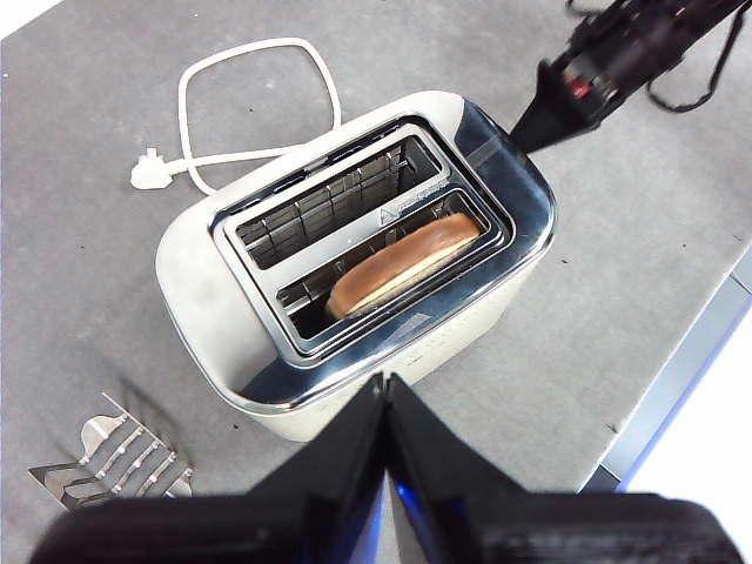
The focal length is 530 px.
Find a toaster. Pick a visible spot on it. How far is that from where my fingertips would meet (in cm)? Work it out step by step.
Where the fingertips would meet: at (384, 390), depth ≈ 13.3 cm
Toaster: at (286, 361), depth ≈ 30.7 cm
Forward = object depth - fingertip depth = 30.7 - 13.3 = 17.4 cm
Right of the fingertips ≈ -5.7 cm
Down from the fingertips ≈ 1.8 cm
Straight-line distance = √(forward² + right² + down²) = √(17.4² + (-5.7)² + 1.8²) = 18.4 cm
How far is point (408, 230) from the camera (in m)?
0.36
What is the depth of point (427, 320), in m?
0.32
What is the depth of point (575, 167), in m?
0.58
